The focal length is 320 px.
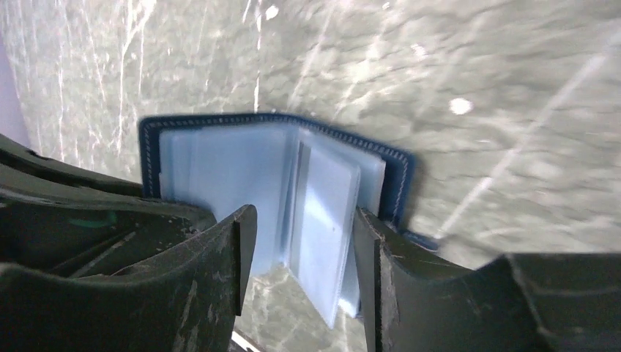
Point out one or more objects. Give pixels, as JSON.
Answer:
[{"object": "clear inner sleeves", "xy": [322, 213]}]

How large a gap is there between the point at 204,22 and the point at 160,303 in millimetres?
197

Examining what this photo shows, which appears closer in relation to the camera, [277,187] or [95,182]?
[95,182]

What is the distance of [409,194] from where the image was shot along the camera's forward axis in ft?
0.51

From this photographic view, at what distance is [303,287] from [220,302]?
3.99 inches

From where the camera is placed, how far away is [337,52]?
158 mm

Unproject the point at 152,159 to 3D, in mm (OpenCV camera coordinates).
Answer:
(-76, -7, 146)

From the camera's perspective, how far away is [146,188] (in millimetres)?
151

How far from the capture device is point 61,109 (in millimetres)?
392

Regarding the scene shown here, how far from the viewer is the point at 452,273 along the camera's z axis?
6.9cm

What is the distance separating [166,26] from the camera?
231 millimetres

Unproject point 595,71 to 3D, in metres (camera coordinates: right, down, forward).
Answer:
(0.094, -0.035, 0.106)

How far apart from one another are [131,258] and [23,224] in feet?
0.15

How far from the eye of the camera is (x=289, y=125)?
0.579ft

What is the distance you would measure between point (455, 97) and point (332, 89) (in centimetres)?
6.1

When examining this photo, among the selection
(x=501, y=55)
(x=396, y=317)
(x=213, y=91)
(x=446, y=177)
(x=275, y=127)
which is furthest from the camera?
(x=213, y=91)

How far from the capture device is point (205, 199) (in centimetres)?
16.5

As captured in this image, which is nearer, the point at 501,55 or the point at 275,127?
the point at 501,55
